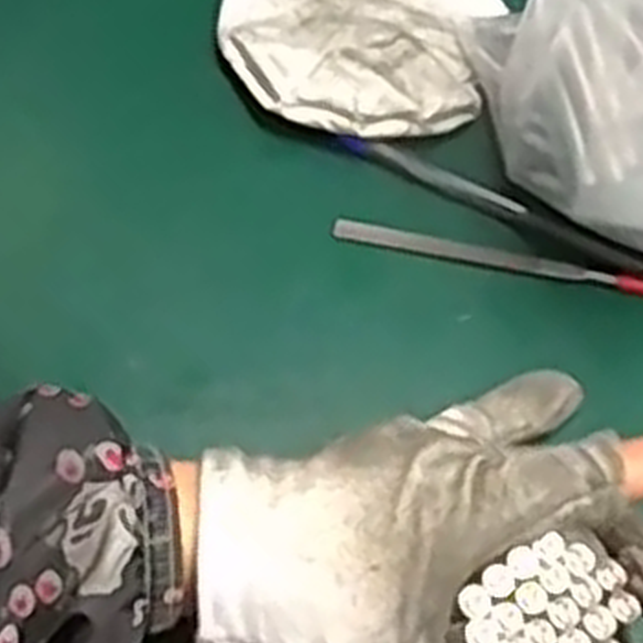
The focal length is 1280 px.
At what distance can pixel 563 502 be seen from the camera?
12.75 inches

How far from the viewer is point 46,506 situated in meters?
0.305

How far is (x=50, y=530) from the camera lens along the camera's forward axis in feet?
0.993

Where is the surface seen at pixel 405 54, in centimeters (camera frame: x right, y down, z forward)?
(3.1, -9.8, 46.7)

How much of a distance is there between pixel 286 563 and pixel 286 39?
22.5 centimetres

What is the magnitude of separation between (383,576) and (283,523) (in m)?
0.028

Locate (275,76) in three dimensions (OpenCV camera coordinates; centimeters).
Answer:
(-1.7, -8.8, 45.4)

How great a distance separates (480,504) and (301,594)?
50mm

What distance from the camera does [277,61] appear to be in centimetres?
45.9

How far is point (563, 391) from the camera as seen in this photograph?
0.402m

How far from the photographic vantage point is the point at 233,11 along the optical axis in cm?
48.2

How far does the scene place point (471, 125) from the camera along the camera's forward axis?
0.473 metres

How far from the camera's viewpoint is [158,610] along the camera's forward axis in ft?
1.052

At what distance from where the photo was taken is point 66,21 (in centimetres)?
48.1

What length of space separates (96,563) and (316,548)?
54mm

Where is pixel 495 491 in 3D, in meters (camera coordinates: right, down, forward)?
(0.043, 0.042, 0.323)
